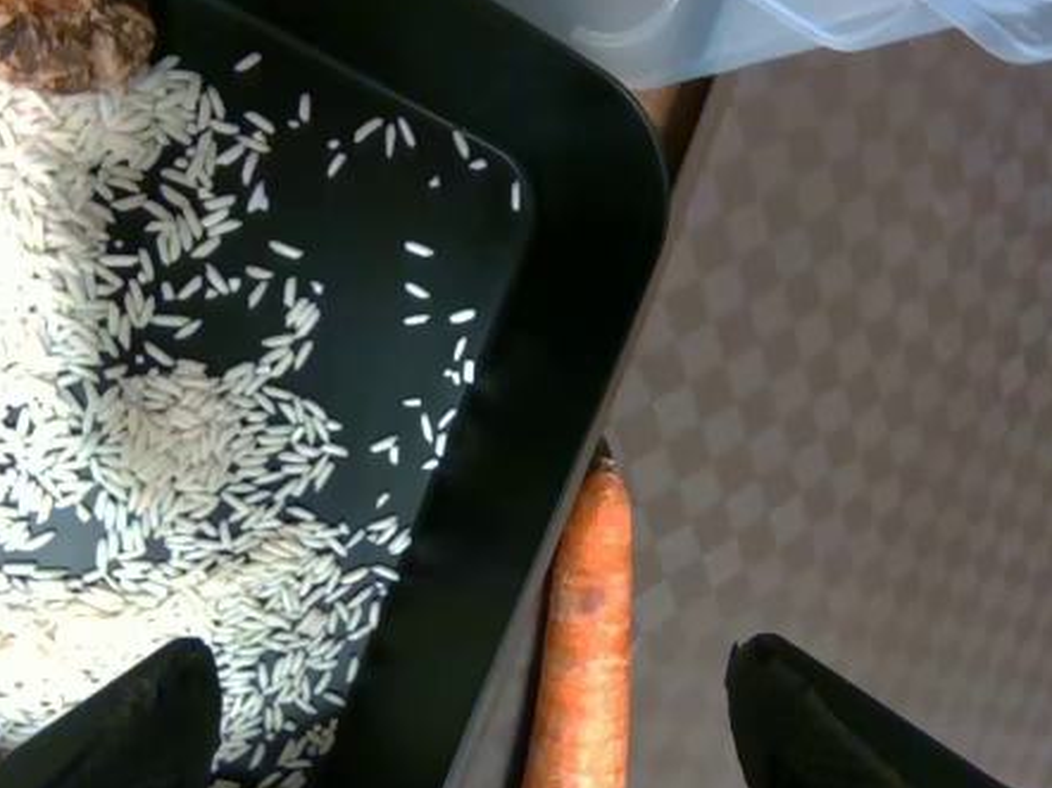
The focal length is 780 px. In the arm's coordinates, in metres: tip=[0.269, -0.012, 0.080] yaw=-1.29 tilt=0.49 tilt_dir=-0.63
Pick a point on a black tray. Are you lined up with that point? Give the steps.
Black tray: pixel (415, 34)
Spot straight below the gripper: (321, 493)
Error right in the picture ≈ 0.015 m
Error up in the picture ≈ 0.094 m
Picture right, in the arm's axes = (cos(yaw), sin(yaw)) = (cos(-1.29), sin(-1.29)) = (0.277, -0.961)
Picture up, in the arm's axes = (-sin(yaw), cos(yaw)) = (0.961, 0.277)
Move = error right × picture right + error up × picture up = 0.015 × (0.277, -0.961) + 0.094 × (0.961, 0.277) = (0.094, 0.012) m
New position = tip + move = (0.269, -0.012) + (0.094, 0.012) = (0.363, 0.000) m
Length of the move = √(0.094² + 0.012²) = 0.095 m
Lined up (within 0.02 m)? 0.095 ≥ 0.02, so no
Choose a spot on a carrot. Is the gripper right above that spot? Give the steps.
Carrot: pixel (579, 739)
Spot straight below the gripper: (321, 493)
Error right in the picture ≈ 0.057 m
Error up in the picture ≈ -0.062 m
Picture right, in the arm's axes = (cos(yaw), sin(yaw)) = (cos(-1.29), sin(-1.29)) = (0.277, -0.961)
Picture up, in the arm's axes = (-sin(yaw), cos(yaw)) = (0.961, 0.277)
Move = error right × picture right + error up × picture up = 0.057 × (0.277, -0.961) + (-0.062) × (0.961, 0.277) = (-0.044, -0.072) m
New position = tip + move = (0.269, -0.012) + (-0.044, -0.072) = (0.225, -0.084) m
Length of the move = √((-0.044)² + (-0.072)²) = 0.084 m
Lined up (within 0.02 m)? 0.084 ≥ 0.02, so no
